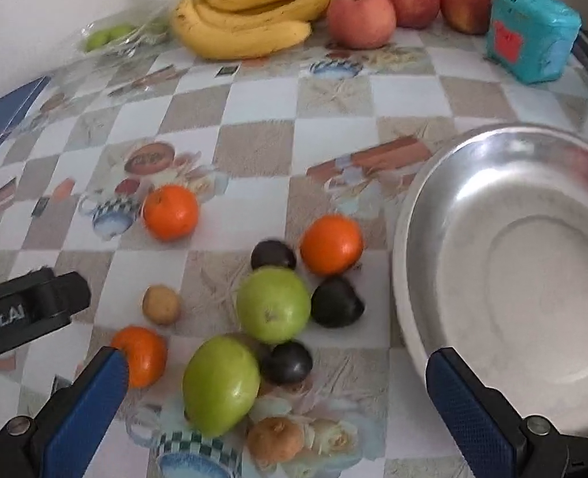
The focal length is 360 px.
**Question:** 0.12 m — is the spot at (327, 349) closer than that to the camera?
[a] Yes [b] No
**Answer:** [b] No

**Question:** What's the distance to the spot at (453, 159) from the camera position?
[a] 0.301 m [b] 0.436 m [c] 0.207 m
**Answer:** [c] 0.207 m

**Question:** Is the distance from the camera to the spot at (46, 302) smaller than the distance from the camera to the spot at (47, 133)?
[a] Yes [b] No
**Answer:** [a] Yes

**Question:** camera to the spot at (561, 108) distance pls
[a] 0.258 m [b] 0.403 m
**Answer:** [a] 0.258 m

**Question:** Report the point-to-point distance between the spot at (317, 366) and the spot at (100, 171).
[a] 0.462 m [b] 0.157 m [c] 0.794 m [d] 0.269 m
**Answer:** [d] 0.269 m

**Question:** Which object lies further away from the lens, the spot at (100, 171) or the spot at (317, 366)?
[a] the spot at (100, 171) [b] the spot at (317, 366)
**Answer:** [a] the spot at (100, 171)

